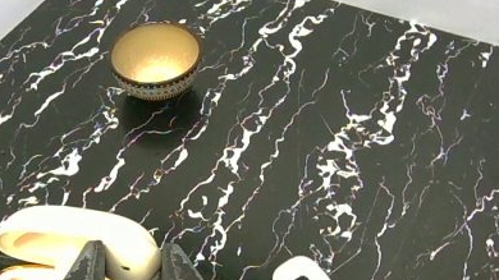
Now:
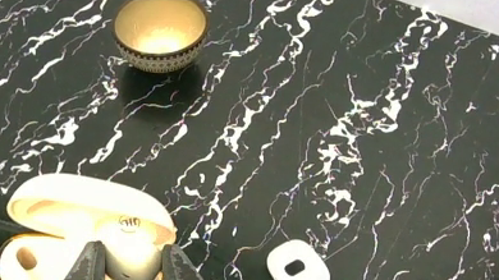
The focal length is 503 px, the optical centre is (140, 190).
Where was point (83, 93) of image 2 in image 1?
[85, 125]
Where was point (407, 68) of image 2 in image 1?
[399, 80]
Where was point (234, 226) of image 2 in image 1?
[239, 246]
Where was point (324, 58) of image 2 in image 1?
[317, 75]
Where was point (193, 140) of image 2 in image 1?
[194, 163]
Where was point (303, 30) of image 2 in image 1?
[295, 49]
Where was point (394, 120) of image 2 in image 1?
[390, 132]
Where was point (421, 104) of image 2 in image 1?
[416, 114]
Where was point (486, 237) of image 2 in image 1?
[489, 242]
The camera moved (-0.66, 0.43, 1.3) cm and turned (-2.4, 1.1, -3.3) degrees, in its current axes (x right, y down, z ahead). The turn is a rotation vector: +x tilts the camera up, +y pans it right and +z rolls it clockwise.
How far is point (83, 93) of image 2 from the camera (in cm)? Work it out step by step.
In image 1: (85, 125)
Lens distortion: small
Without the rotation = (85, 125) rotated by (2.4, -1.1, 3.3) degrees = (79, 100)
Shift in y = 100 - 93 = 7 px, too small to triangulate
Depth ~ 60.1 cm
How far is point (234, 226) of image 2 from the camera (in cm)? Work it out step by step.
In image 1: (239, 246)
Lens distortion: small
Without the rotation = (239, 246) rotated by (2.4, -1.1, 3.3) degrees = (226, 230)
Shift in x = 226 - 234 = -8 px, too small to triangulate
Depth ~ 49.5 cm
